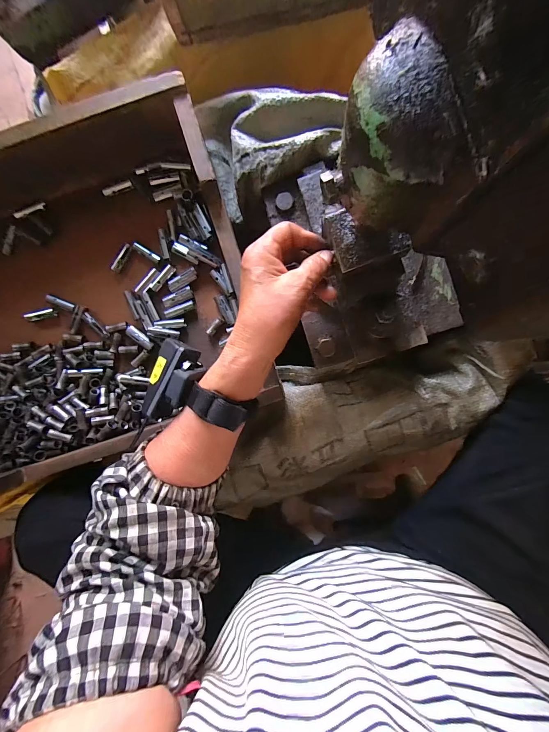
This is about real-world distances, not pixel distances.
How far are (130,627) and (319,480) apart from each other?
0.874ft

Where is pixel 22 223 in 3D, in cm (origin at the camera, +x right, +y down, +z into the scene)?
(-30.8, -17.4, 38.4)

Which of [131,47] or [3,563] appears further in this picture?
[3,563]

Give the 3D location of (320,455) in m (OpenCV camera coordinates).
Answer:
(0.056, 0.108, 0.380)

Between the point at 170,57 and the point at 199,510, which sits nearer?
the point at 199,510

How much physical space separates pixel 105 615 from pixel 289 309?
9.81 inches

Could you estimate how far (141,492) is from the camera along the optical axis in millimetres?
261

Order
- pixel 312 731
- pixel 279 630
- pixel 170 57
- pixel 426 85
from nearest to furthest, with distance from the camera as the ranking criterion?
pixel 426 85 → pixel 312 731 → pixel 279 630 → pixel 170 57

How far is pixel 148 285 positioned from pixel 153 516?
0.261 meters

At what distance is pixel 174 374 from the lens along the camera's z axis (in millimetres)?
268

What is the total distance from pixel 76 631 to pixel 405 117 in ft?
1.082

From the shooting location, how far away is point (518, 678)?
203 millimetres

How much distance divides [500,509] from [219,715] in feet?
0.960

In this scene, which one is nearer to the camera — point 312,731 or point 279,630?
point 312,731

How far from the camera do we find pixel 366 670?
20.3cm

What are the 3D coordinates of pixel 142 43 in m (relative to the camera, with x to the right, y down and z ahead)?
(-0.173, -0.422, 0.411)

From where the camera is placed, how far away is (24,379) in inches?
15.05

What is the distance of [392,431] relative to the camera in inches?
14.68

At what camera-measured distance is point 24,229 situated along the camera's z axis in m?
0.386

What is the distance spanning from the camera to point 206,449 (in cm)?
26.9

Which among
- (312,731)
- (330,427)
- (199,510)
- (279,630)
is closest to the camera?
(312,731)

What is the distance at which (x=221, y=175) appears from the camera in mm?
400

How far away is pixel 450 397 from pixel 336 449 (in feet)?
0.466
